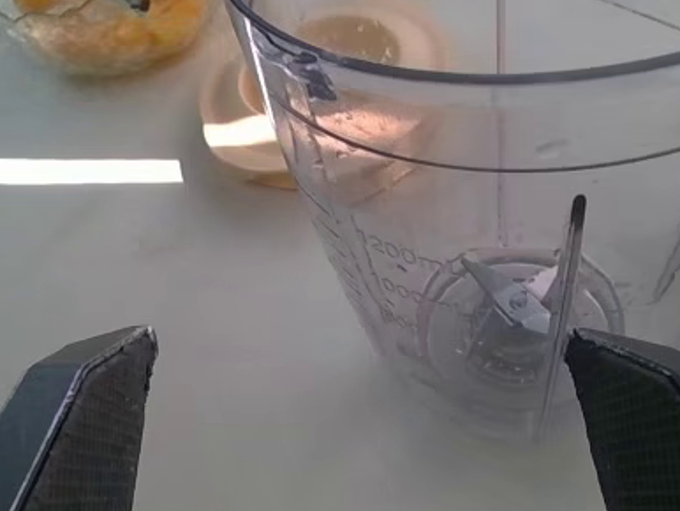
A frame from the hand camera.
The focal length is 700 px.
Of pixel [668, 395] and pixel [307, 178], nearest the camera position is pixel [668, 395].
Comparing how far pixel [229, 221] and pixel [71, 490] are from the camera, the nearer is pixel [71, 490].
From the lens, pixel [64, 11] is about 403 mm away.
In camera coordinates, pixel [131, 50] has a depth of 410 mm.
